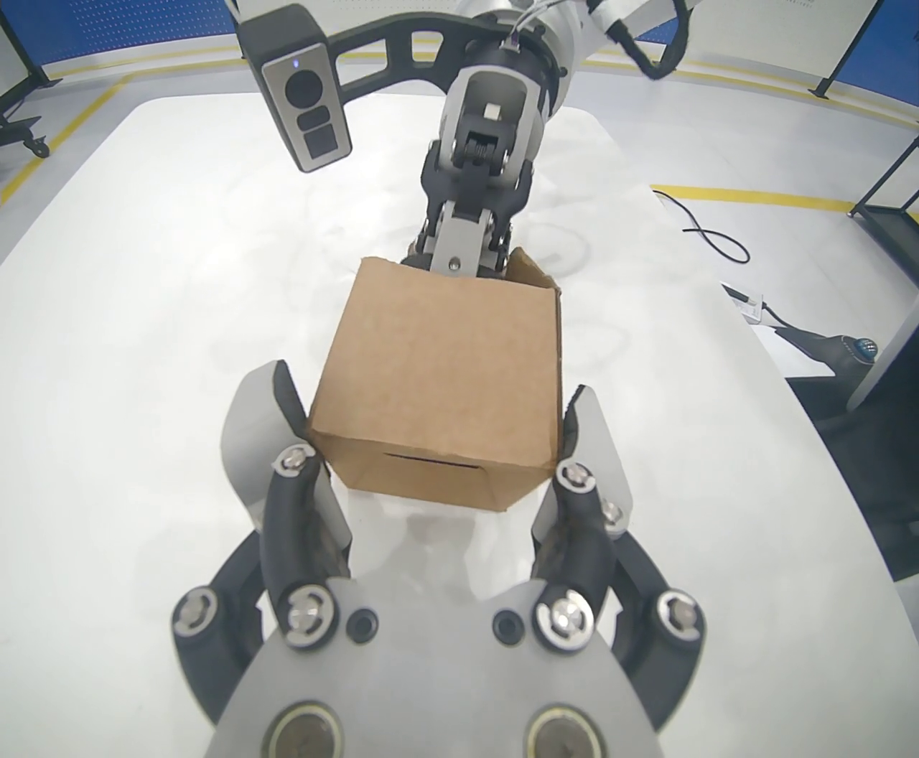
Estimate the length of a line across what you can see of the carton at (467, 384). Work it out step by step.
Physical span: about 8.0 cm
Opposite edges: (321, 378), (560, 389)
Apparent span = sqrt((560 - 321)^2 + (389 - 378)^2) = 239 px
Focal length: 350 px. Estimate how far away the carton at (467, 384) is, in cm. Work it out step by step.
Distance from the camera = focal length * physical span / apparent span = 350 * 8.0 / 239 = 11.7 cm
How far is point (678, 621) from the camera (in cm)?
6.6
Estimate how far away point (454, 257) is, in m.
0.145
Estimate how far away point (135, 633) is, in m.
0.136
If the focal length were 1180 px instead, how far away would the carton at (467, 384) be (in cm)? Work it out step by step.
Distance from the camera = focal length * physical span / apparent span = 1180 * 8.0 / 239 = 39.5 cm
